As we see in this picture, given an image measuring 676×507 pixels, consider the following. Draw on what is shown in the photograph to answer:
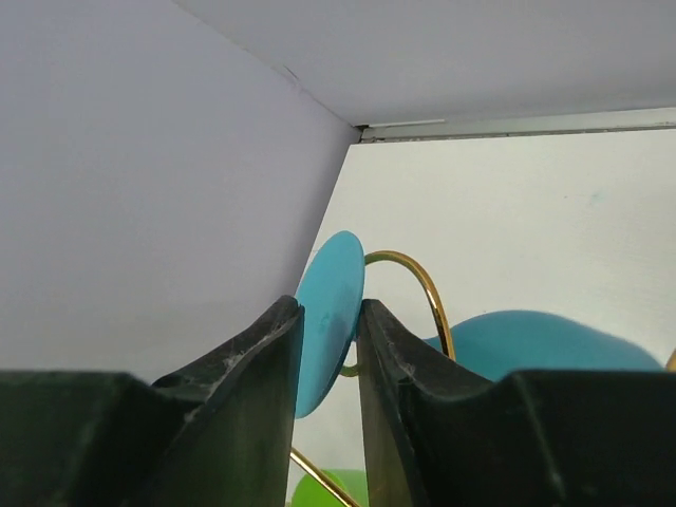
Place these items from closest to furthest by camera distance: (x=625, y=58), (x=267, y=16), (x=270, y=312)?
(x=270, y=312) < (x=625, y=58) < (x=267, y=16)

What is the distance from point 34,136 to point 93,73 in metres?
0.109

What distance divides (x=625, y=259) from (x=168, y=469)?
0.465 m

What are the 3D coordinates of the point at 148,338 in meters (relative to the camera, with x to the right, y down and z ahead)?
(-0.289, 0.136, 0.637)

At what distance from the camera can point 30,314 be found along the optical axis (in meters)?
0.533

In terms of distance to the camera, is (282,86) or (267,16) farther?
(282,86)

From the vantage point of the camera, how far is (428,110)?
64.2cm

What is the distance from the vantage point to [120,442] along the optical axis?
0.098ft

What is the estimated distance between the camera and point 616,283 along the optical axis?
0.395 m

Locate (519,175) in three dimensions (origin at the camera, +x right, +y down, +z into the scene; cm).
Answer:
(22.6, -9.2, 50.8)

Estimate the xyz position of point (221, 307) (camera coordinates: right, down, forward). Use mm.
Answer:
(-194, 98, 707)

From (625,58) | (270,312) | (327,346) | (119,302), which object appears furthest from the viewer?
(119,302)

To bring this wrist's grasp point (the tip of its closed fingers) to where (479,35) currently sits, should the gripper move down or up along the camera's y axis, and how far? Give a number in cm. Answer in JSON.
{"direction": "up", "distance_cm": 24.6}

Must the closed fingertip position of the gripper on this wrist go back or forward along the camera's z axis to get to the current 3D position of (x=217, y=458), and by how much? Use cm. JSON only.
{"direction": "back", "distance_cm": 9.8}

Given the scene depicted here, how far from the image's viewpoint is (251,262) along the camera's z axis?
28.64 inches

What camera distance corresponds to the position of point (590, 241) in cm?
42.4

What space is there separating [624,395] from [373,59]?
58.2 centimetres

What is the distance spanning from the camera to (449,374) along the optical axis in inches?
3.03

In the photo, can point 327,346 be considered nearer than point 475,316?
Yes

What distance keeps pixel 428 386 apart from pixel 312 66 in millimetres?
633

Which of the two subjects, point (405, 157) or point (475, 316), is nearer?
point (475, 316)

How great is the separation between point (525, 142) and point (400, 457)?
535 mm

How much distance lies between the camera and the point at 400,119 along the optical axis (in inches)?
27.93

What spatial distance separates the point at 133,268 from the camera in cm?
60.5

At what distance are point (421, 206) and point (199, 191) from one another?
0.342m

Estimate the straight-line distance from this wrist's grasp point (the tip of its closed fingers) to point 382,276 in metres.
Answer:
0.474

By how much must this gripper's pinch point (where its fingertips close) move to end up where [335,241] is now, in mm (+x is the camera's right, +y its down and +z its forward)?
(3, -23, 35)
